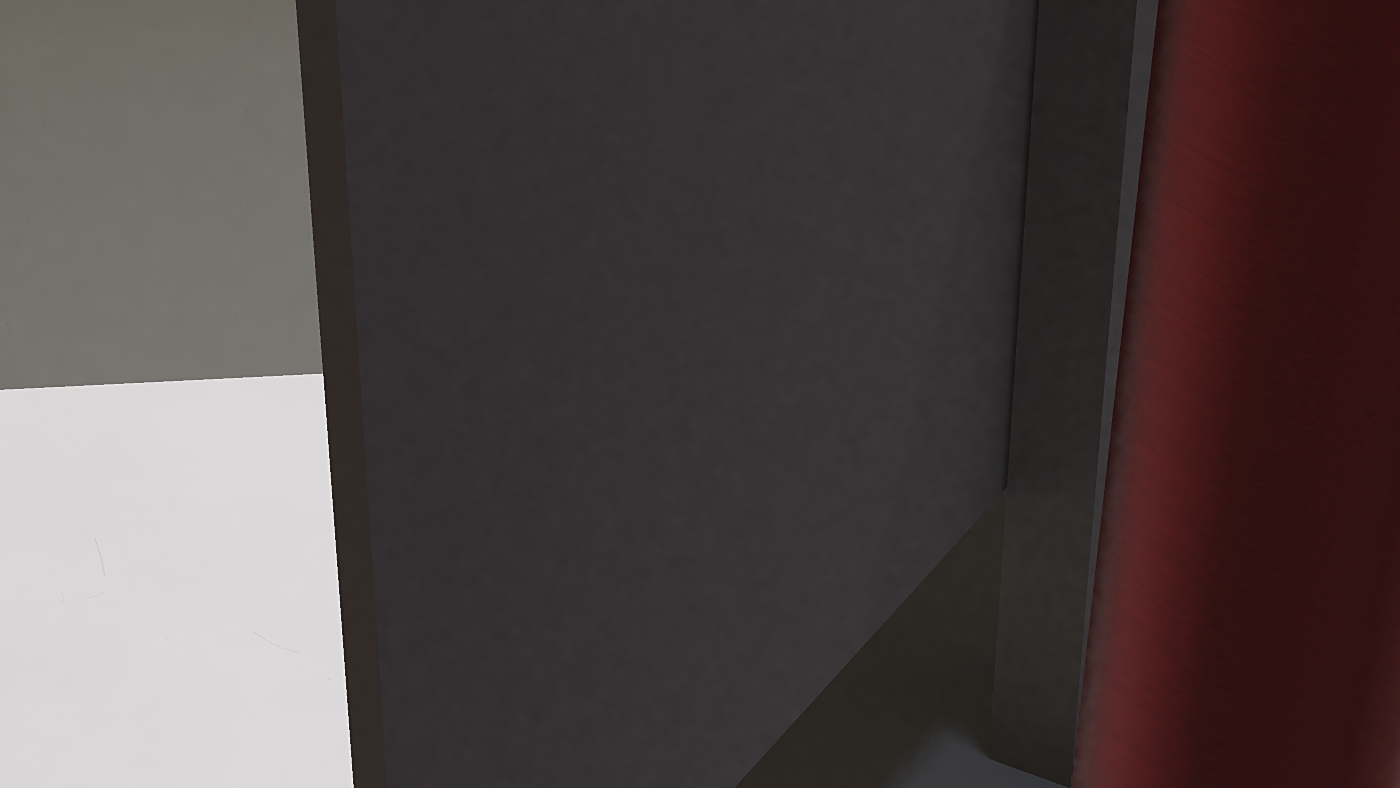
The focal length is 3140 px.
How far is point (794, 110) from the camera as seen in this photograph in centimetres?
65.6

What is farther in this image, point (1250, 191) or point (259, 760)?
point (259, 760)

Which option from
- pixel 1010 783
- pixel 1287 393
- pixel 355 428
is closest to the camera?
pixel 1287 393

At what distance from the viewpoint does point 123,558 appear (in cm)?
97.6

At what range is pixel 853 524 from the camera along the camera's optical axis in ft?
2.454

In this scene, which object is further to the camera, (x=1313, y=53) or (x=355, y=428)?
(x=355, y=428)

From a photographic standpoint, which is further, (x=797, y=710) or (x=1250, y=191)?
(x=797, y=710)

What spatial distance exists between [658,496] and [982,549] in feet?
1.078

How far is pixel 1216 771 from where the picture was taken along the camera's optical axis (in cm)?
37.8

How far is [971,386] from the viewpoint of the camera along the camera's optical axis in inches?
31.12

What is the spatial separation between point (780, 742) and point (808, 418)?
201 millimetres

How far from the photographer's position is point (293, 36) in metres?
2.985

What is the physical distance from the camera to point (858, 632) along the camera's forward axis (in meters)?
0.770

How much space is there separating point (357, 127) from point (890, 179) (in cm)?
21.9

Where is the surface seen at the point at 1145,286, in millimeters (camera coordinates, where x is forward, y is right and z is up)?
(358, 51, 12)

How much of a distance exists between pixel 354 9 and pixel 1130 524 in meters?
0.186

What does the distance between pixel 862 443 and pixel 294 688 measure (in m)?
0.252

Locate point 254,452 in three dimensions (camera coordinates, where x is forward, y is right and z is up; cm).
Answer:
(102.7, -14.6, -1.9)

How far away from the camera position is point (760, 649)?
720 mm

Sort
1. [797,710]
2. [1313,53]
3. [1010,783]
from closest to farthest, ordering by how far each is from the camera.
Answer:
[1313,53]
[797,710]
[1010,783]

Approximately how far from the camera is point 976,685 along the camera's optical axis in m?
0.907

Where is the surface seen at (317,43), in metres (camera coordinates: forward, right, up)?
(0.505, -0.061, 0.056)

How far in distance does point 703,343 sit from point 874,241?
7.7cm
